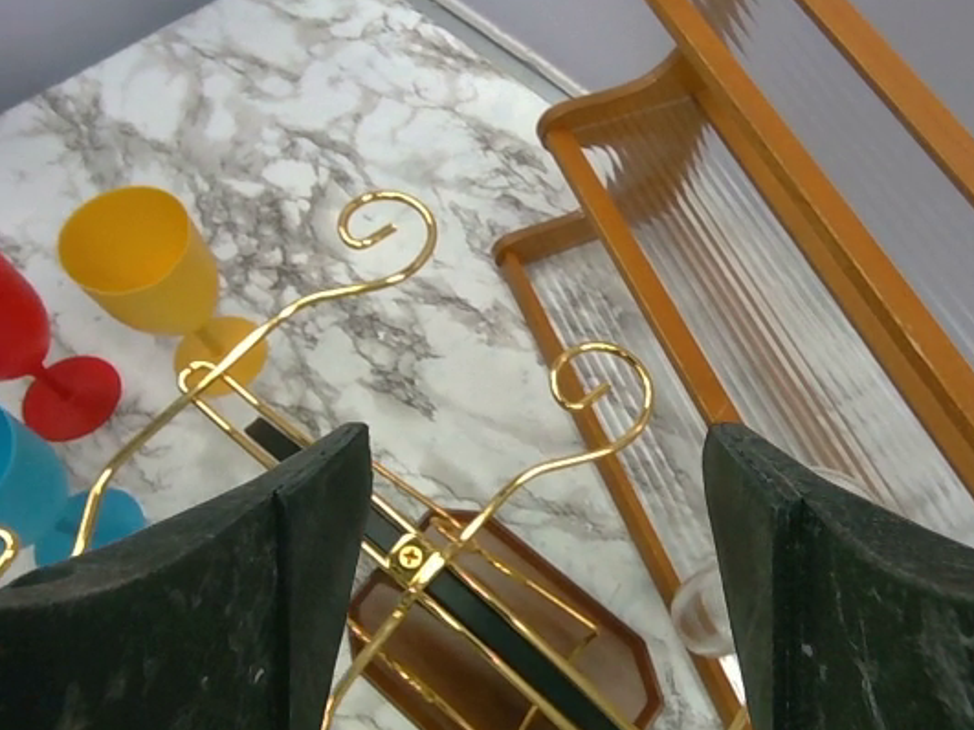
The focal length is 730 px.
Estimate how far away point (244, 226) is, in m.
0.663
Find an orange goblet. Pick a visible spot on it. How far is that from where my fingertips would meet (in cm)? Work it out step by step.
Where the fingertips would meet: at (538, 435), depth ≈ 14.9 cm
Orange goblet: at (134, 250), depth ≈ 48.1 cm
Ahead = object depth − fingertip depth = 48.1 − 14.9 = 33.2 cm
Right of the fingertips ≈ -28.7 cm
Down from the fingertips ≈ -8.3 cm
Distance = √(ahead² + right² + down²) = √(33.2² + (-28.7)² + (-8.3)²) = 44.7 cm
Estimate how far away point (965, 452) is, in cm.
42.2
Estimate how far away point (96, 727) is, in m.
0.061
